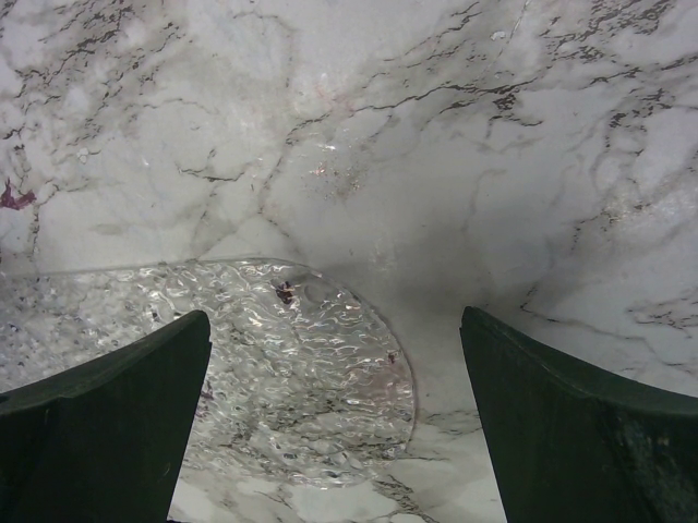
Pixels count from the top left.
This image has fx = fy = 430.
For my depth test, please say which of the spot at pixel column 618, row 490 and the spot at pixel column 461, row 467 is the farther object. Reply in plain English.
As for the spot at pixel column 618, row 490 and the spot at pixel column 461, row 467, the farther away is the spot at pixel column 461, row 467.

i need the depth for the spot at pixel column 386, row 328
Measure in centimetres. Reply in plain English.
The distance from the camera to the spot at pixel column 386, row 328 is 16.4 cm.

Is it the spot at pixel column 405, row 311 or the spot at pixel column 260, row 498 that's closer to the camera? Reply in plain English.
Of the spot at pixel column 260, row 498 and the spot at pixel column 405, row 311, the one nearer the lens is the spot at pixel column 405, row 311.

